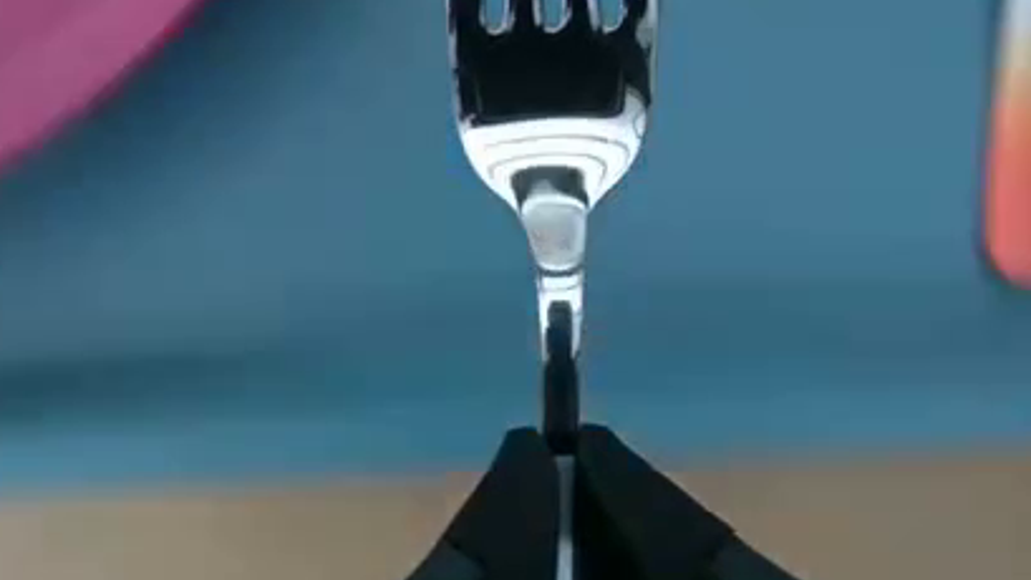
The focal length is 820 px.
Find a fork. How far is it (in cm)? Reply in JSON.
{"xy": [550, 69], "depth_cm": 10.3}
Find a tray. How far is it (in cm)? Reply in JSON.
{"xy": [215, 306], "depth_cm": 16.2}
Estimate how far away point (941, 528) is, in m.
0.164
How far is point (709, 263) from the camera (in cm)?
16.2
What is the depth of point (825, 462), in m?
0.164
